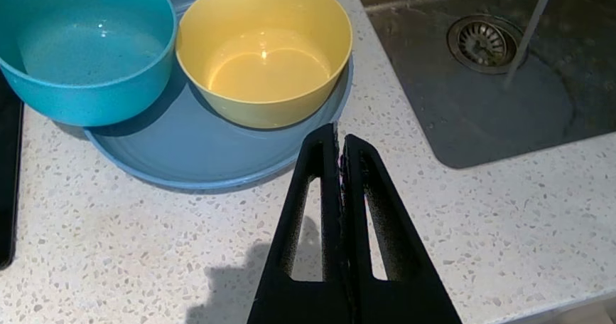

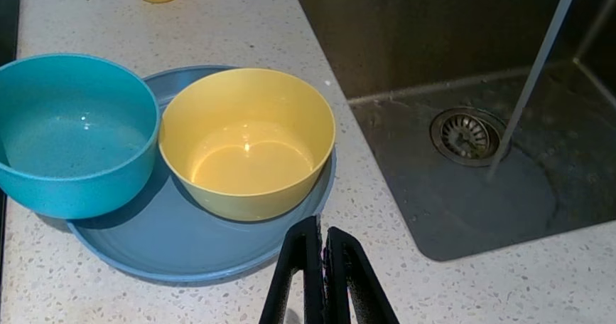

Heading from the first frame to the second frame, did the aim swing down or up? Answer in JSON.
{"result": "up"}

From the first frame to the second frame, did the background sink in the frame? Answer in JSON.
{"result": "yes"}

